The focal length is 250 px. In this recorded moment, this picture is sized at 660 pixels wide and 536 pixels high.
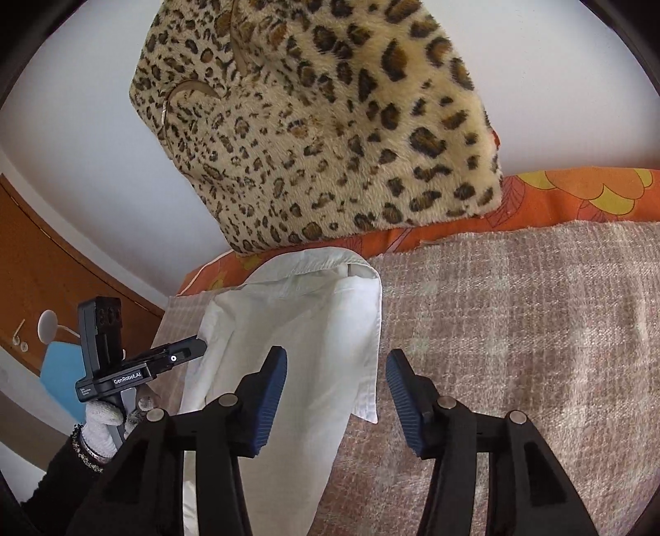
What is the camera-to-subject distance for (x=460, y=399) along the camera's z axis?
0.360 ft

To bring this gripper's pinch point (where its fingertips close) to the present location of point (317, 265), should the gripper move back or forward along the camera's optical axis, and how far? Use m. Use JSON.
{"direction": "forward", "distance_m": 0.092}

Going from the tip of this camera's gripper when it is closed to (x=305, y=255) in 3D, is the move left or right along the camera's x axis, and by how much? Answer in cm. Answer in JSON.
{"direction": "left", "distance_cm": 2.8}

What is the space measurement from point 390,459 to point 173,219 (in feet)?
2.283

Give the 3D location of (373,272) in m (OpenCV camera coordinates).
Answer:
(0.029, -0.009, 0.180)

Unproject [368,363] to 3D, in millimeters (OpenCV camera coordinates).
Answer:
(22, 49, 153)

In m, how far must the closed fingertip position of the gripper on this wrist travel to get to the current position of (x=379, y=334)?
0.044

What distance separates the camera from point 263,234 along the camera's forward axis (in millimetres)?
296

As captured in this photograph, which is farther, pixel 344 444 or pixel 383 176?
pixel 383 176

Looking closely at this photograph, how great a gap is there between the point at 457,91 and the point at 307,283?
0.628ft

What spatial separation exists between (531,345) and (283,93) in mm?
254

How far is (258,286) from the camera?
26.3 centimetres

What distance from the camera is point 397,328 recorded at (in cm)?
15.8

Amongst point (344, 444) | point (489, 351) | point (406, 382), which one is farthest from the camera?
point (344, 444)

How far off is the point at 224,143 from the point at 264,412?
27.5 cm

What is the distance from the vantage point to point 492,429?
61 mm

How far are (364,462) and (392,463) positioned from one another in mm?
18

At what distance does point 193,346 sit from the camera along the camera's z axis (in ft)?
0.780

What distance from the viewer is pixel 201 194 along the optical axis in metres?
0.324

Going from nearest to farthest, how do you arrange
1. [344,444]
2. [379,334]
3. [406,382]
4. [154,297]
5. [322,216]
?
[406,382] < [344,444] < [379,334] < [322,216] < [154,297]

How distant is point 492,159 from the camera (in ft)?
0.443

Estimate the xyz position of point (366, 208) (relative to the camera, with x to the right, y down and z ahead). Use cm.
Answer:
(2.8, -6.5, 20.3)

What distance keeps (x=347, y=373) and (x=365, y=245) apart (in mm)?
117

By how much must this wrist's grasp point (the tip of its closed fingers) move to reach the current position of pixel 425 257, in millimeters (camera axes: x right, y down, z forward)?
(64, -57, 42)

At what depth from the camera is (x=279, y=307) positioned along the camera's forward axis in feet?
0.759

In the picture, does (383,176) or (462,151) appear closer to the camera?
(462,151)

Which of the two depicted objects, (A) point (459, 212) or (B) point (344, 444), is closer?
(B) point (344, 444)
